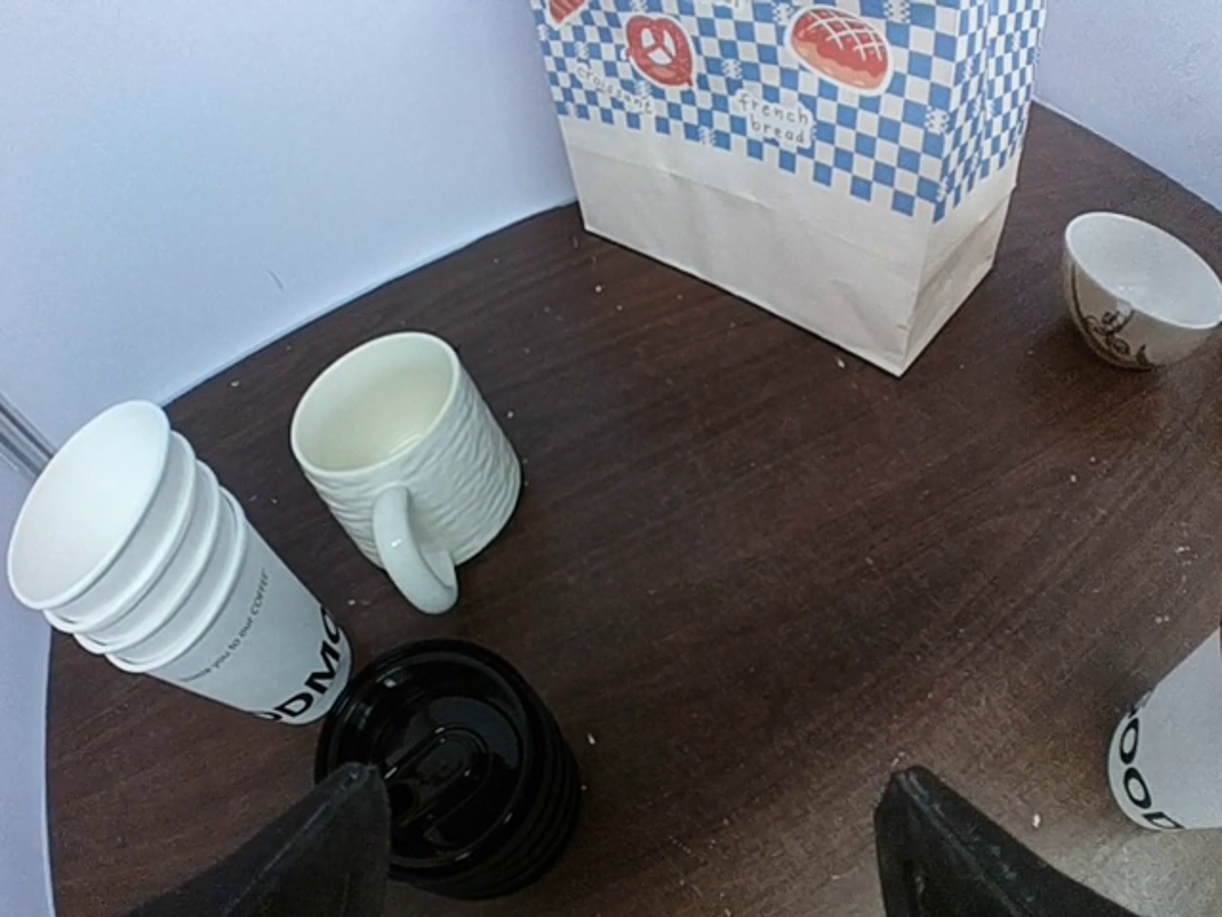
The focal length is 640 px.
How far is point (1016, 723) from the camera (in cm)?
22.9
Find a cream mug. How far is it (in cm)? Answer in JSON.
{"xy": [379, 400], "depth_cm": 32.3}
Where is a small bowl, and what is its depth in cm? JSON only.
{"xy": [1127, 300], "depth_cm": 27.4}
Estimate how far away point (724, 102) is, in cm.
31.1
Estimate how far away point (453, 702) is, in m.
0.226
